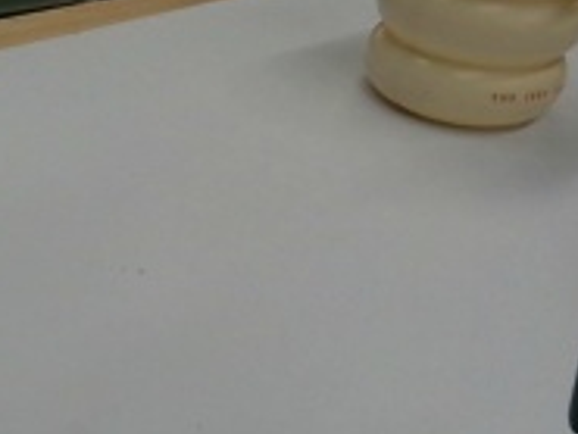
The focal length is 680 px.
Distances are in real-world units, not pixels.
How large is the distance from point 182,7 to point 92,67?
15.7 cm

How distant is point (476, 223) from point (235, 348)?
13.0cm

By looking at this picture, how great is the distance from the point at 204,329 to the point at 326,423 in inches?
2.02

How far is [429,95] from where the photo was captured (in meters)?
0.357

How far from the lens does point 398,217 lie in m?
0.297

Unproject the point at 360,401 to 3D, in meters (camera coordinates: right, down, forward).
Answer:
(0.021, 0.056, 0.210)

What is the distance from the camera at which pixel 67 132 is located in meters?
0.318

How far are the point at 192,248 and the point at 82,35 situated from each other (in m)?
0.224

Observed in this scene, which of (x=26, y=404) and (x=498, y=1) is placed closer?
(x=26, y=404)

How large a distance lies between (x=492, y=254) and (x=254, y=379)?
0.121m

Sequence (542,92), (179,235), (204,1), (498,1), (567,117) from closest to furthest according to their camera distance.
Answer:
1. (179,235)
2. (498,1)
3. (542,92)
4. (567,117)
5. (204,1)

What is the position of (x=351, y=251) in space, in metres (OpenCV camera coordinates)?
(0.023, 0.014, 0.272)

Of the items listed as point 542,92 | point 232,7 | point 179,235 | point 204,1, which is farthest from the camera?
point 204,1

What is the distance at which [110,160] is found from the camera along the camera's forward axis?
30.2cm

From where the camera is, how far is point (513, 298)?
264 millimetres

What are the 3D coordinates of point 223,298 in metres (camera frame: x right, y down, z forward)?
(-0.024, 0.029, 0.238)

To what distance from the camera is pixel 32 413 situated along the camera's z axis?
0.602 ft

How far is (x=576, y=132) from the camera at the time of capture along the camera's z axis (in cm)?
38.4

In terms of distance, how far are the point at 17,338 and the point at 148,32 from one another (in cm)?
28.0

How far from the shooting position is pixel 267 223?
279 millimetres

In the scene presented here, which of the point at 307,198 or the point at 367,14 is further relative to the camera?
the point at 367,14

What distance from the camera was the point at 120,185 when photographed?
11.31 inches
